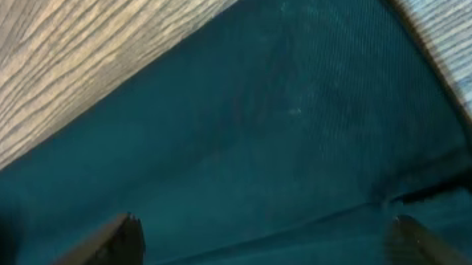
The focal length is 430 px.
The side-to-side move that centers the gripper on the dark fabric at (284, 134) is 1.1 cm to the right.
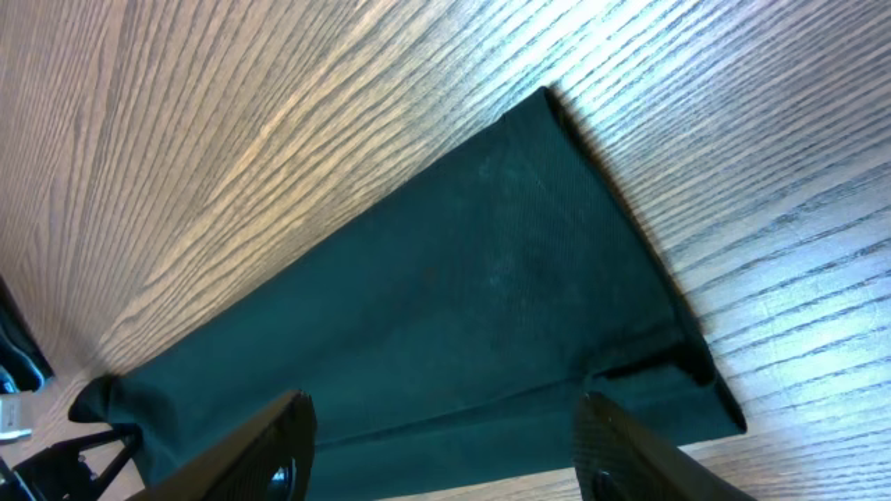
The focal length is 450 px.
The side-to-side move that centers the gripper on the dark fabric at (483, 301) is 2.0 cm to the right.
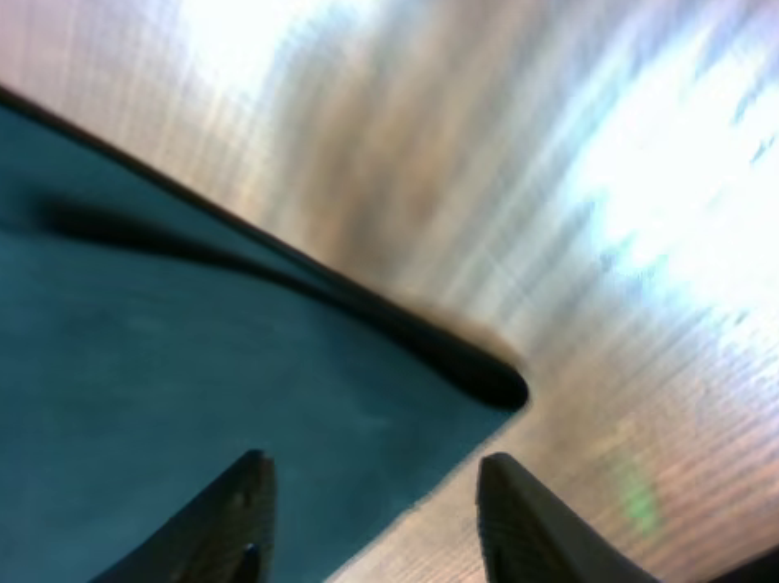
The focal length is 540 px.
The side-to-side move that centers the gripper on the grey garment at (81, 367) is 8.6 cm to the left.
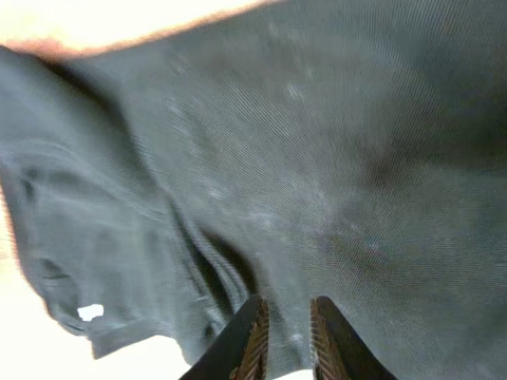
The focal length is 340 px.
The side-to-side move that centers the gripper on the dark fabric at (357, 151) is 3.0 cm to the right.
